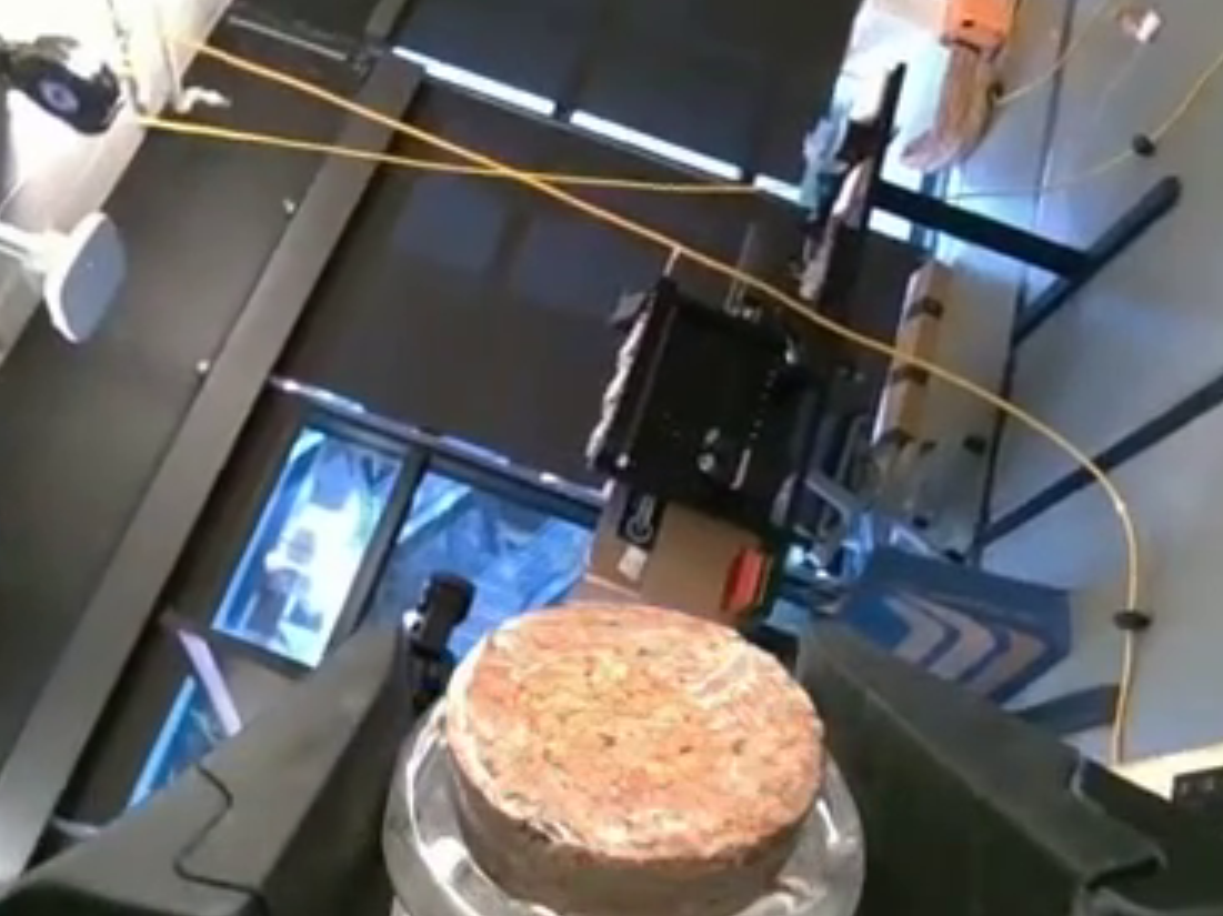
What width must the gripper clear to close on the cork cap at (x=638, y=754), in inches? 1.2 inches
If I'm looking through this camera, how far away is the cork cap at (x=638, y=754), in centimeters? 9.0 centimeters
